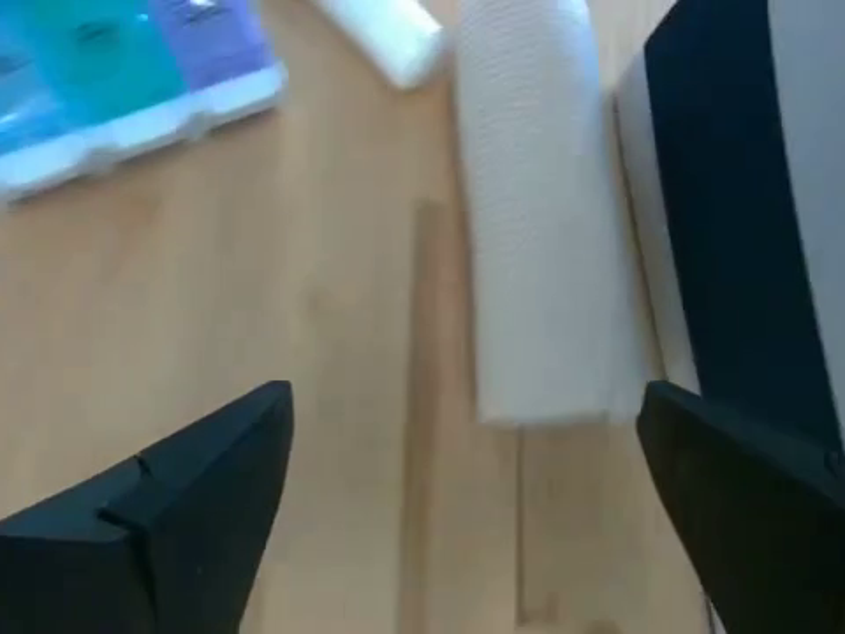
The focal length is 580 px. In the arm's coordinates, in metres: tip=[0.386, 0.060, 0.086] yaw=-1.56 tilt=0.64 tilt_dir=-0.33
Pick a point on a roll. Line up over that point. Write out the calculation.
Roll: pixel (537, 210)
Spot straight below the gripper: (389, 433)
Error right in the picture ≈ 0.040 m
Error up in the picture ≈ 0.072 m
Picture right, in the arm's axes = (cos(yaw), sin(yaw)) = (cos(-1.56), sin(-1.56)) = (0.011, -1.000)
Picture up, in the arm's axes = (-sin(yaw), cos(yaw)) = (1.000, 0.011)
Move = error right × picture right + error up × picture up = 0.040 × (0.011, -1.000) + 0.072 × (1.000, 0.011) = (0.072, -0.039) m
New position = tip + move = (0.386, 0.060) + (0.072, -0.039) = (0.458, 0.021) m
Distance to move = √(0.072² + (-0.039)²) = 0.082 m
Already lined up (within 0.02 m)? 0.082 ≥ 0.02, so no
